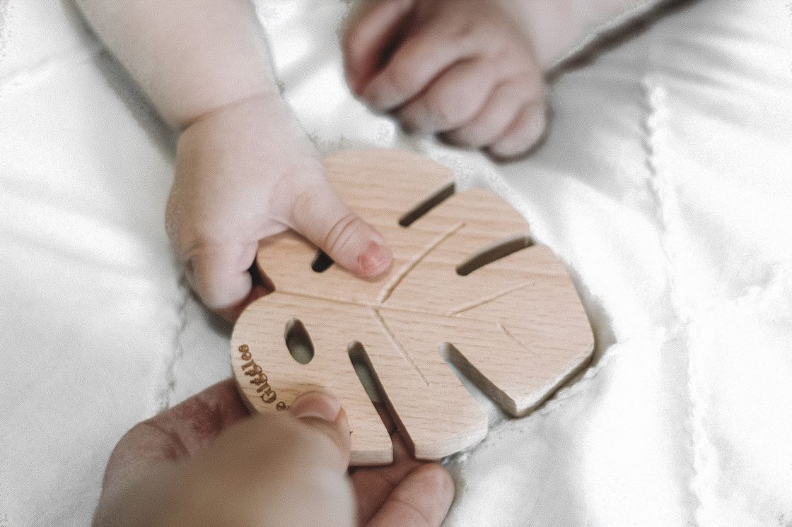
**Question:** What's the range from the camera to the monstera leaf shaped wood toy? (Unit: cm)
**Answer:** 26.6 cm

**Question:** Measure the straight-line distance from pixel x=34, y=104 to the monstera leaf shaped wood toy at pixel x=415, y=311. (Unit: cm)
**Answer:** 14.1 cm

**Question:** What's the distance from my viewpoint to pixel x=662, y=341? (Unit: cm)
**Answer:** 27.5 cm

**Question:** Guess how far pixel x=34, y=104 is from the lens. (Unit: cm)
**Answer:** 30.9 cm

